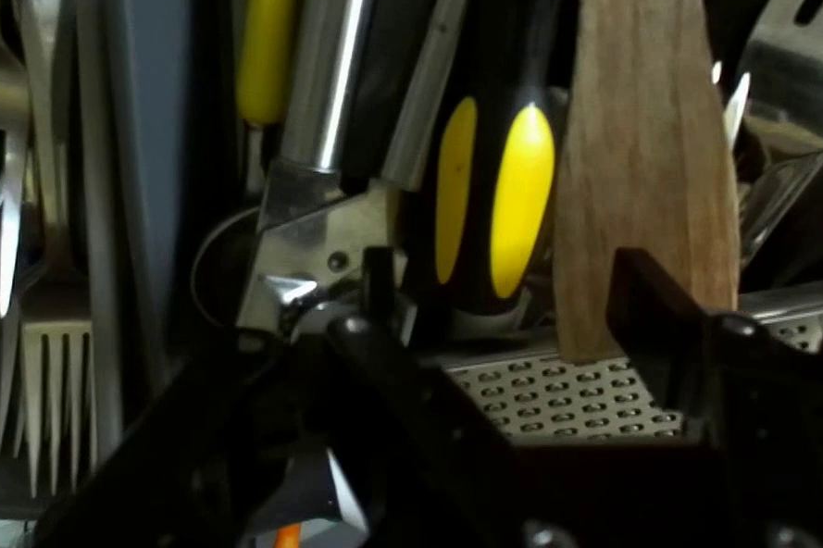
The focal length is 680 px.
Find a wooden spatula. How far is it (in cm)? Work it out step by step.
Pixel: (641, 114)
Edge pixels: (568, 121), (722, 121)
Span in the image = 722 − 568 = 154 px
True span ≈ 3.8 cm
Distance = focal length × true span / span in the image = 680 × 3.8 / 154 = 16.8 cm
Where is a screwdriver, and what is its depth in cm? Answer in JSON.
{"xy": [522, 191], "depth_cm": 16.7}
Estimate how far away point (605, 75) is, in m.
0.167
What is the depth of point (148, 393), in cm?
20.6
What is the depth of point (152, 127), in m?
0.172
